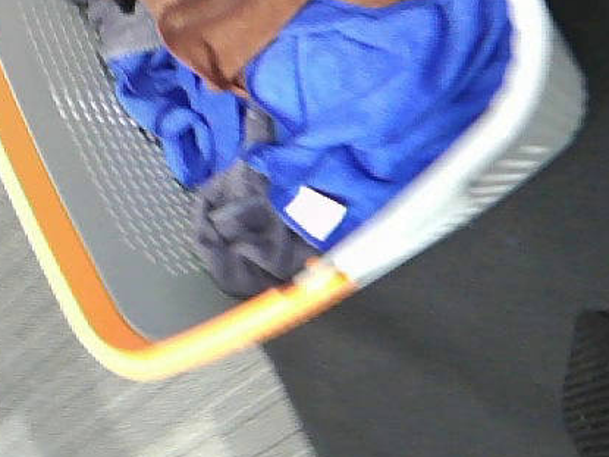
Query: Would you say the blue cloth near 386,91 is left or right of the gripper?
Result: Right, that's it.
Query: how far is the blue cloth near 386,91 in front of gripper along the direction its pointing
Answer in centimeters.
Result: About 28.8 centimeters along the axis.
